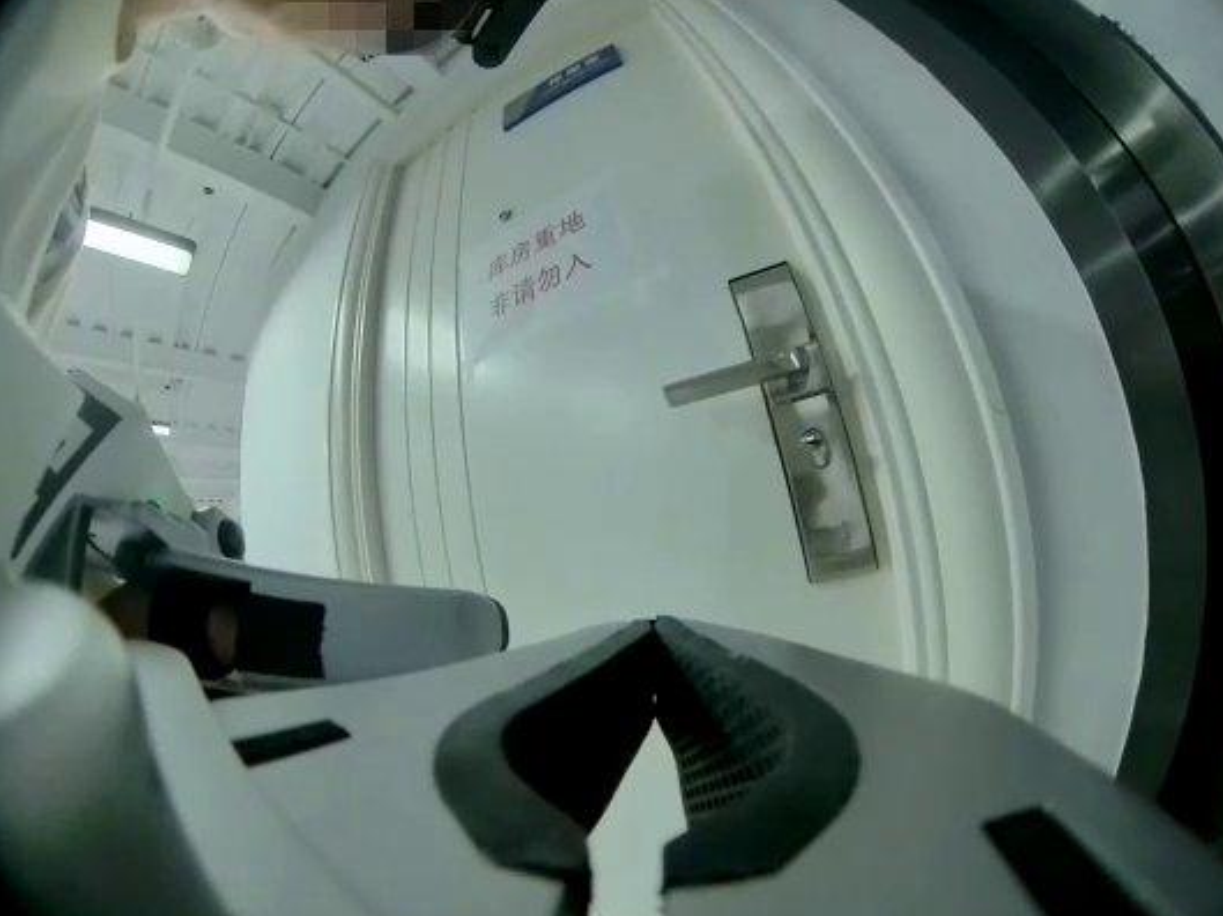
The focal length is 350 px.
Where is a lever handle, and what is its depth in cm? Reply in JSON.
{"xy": [791, 362], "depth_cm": 28.2}
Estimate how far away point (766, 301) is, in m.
0.347
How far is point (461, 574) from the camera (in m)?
0.482
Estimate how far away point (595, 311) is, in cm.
43.0
